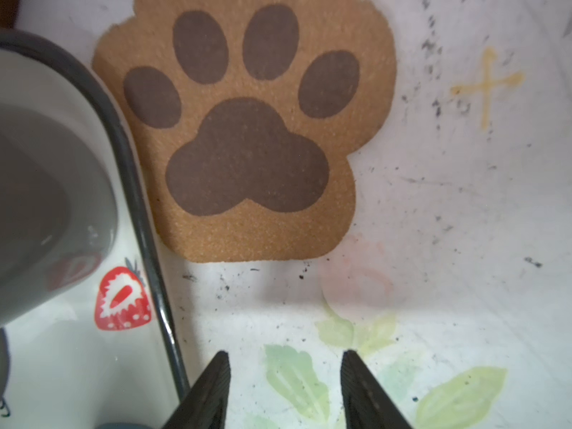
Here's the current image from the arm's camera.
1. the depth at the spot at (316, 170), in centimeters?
10.6 cm
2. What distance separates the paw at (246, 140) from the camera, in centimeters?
10.5 cm
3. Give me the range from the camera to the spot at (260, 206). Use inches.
4.3 in
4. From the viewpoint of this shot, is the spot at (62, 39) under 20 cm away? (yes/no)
yes
